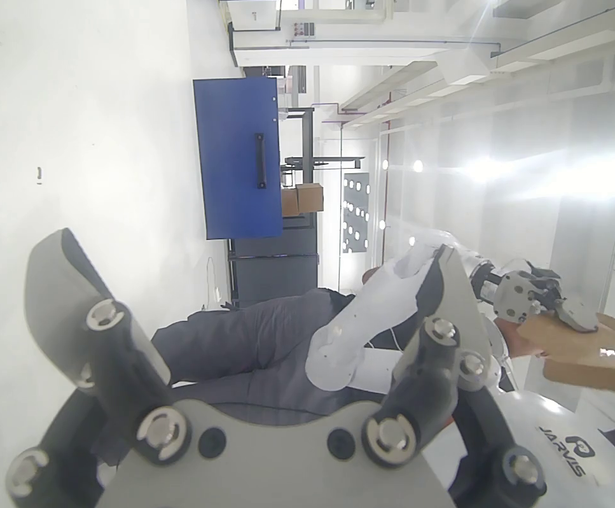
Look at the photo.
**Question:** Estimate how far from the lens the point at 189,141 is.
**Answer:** ~23.4in

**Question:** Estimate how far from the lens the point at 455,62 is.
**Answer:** ~258.7in

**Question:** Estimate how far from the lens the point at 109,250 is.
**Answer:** ~10.7in

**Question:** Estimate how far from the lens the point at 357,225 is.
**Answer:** ~328.1in

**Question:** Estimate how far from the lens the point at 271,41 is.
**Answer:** ~232.2in

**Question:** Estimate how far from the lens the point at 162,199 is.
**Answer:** ~16.7in

